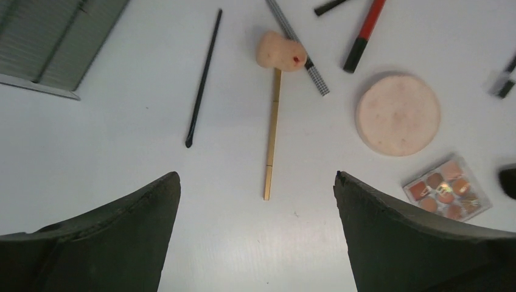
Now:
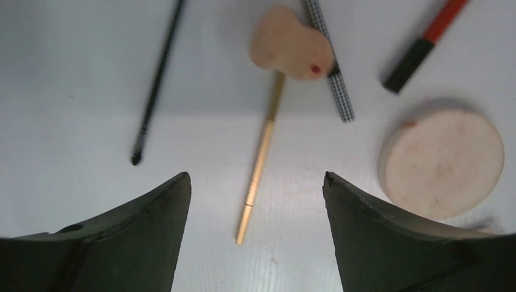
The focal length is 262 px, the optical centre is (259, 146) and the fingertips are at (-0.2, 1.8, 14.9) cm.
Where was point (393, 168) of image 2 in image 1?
[364, 120]
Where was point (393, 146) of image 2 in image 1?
[360, 105]
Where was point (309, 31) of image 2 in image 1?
[289, 40]
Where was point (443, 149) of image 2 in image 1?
[394, 102]
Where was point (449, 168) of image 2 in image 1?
[403, 114]
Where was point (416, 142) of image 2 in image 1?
[374, 100]
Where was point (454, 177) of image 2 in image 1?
[408, 121]
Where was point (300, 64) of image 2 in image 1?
[287, 58]
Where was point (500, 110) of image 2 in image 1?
[424, 73]
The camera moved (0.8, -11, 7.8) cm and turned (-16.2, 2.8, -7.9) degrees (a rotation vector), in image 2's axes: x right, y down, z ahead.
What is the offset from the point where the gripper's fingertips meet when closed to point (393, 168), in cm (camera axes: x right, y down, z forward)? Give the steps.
Match in image 1: (364, 120)
Lens distortion: small
With the camera's turn undone = (364, 120) rotated by (16.2, -2.8, 7.9) degrees = (363, 57)
Disparity in y = 57 - 168 = -111 px
Pixels from centre = 57 - 146 = -89 px
Depth = (focal length · move down - pixels from centre · move ahead) / disparity = (262 · (-11) - (-89) · 7.8) / (-111) = (-2882 - (-694.2)) / (-111) = -2187.8 / (-111) = 19.7 cm
Right of the camera = (x - centre x) · depth / focal length = (393 - 259) · 19.7 / 262 = 10.1 cm
Down from the camera = (y - centre y) · depth / focal length = (168 - 146) · 19.7 / 262 = 1.7 cm
From the fingertips = (right, down, depth) - fingertips = (10.1, 1.7, 19.7) - (-0.2, 1.8, 14.9) = (10.3, -0.1, 4.8) cm
Between the fingers? no
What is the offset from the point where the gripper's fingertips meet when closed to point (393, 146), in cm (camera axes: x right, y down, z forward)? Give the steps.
Match in image 1: (360, 105)
Lens distortion: small
With the camera's turn undone = (360, 105) rotated by (16.2, -2.8, 7.9) degrees = (363, 40)
Disparity in y = 40 - 146 = -106 px
Pixels from centre = 40 - 146 = -106 px
Depth = (focal length · move down - pixels from centre · move ahead) / disparity = (262 · (-11) - (-106) · 7.8) / (-106) = (-2882 - (-826.8)) / (-106) = -2055.2 / (-106) = 19.4 cm
Right of the camera = (x - centre x) · depth / focal length = (393 - 259) · 19.4 / 262 = 9.9 cm
Down from the camera = (y - centre y) · depth / focal length = (146 - 146) · 19.4 / 262 = 0.0 cm
From the fingertips = (right, down, depth) - fingertips = (9.9, 0.0, 19.4) - (-0.2, 1.8, 14.9) = (10.1, -1.8, 4.5) cm
Between the fingers? no
